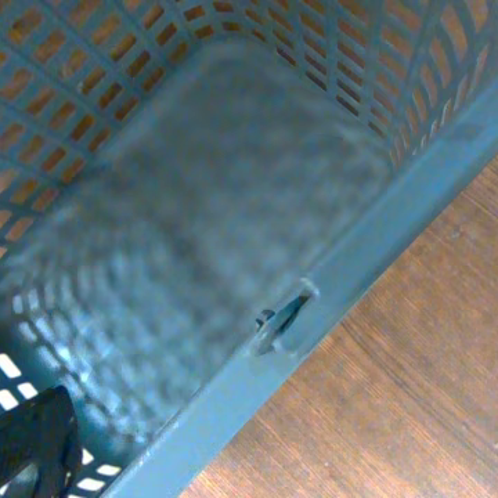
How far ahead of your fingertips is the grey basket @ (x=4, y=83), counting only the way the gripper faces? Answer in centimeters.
25.5

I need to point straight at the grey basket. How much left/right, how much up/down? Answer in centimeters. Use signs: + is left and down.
(20.4, -4.0)

